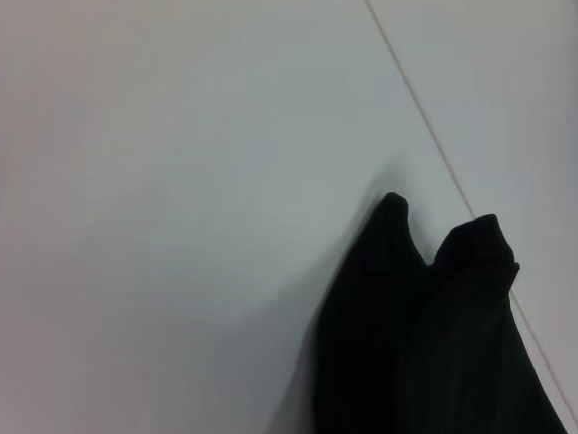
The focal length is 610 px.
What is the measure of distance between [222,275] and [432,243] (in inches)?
6.56

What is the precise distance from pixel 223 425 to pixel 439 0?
0.339 meters

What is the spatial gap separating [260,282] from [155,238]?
0.048 meters

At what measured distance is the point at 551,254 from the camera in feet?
1.630

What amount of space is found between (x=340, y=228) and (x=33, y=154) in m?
0.141

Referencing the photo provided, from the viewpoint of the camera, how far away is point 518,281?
42.3 centimetres

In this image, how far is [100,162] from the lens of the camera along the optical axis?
0.172 m

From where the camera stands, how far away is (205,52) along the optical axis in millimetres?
220

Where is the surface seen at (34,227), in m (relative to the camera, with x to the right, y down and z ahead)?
(-0.064, 0.003, 0.152)

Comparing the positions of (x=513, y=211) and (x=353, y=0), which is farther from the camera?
(x=513, y=211)

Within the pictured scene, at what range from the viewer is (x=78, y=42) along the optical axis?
0.176m

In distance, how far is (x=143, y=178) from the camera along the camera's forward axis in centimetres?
18.3

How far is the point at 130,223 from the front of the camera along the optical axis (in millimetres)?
175

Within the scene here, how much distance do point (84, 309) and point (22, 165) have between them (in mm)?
40

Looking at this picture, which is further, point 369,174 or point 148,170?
point 369,174

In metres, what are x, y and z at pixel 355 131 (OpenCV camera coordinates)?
(0.032, -0.041, 0.294)

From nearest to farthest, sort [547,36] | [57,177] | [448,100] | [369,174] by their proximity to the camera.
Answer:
[57,177] < [369,174] < [448,100] < [547,36]

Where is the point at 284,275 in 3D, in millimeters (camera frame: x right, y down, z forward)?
(-2, 22, 226)

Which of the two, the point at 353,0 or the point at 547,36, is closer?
the point at 353,0

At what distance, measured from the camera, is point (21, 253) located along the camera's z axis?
0.147 m

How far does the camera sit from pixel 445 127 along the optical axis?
1.251 ft

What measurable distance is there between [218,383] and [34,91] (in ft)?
0.328

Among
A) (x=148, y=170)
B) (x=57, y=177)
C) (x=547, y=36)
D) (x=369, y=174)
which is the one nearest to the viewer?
(x=57, y=177)
